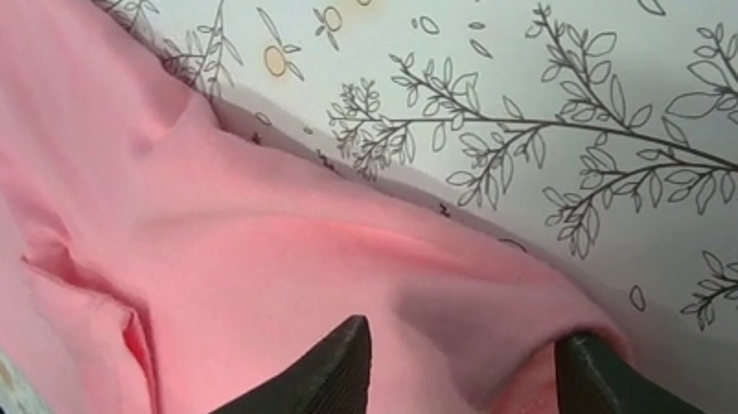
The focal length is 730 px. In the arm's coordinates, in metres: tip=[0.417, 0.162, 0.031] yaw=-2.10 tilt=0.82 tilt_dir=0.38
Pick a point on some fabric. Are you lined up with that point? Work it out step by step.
Fabric: pixel (149, 258)
Spot straight below the gripper: (492, 312)
Gap right in the image ≈ -0.143 m
Gap up in the image ≈ -0.027 m (measured parallel to the ground, though from here the point appears above the landing spot)
Image right, in the arm's axes = (cos(yaw), sin(yaw)) = (cos(-2.10), sin(-2.10)) = (-0.505, -0.863)
Image up, in the arm's axes = (-sin(yaw), cos(yaw)) = (0.863, -0.505)
Move = gap right × image right + gap up × image up = -0.143 × (-0.505, -0.863) + (-0.027) × (0.863, -0.505) = (0.049, 0.137) m
Target = tip + move = (0.417, 0.162) + (0.049, 0.137) = (0.466, 0.299) m
Length of the move = √(0.049² + 0.137²) = 0.145 m
Lined up (within 0.02 m)? 0.145 ≥ 0.02, so no
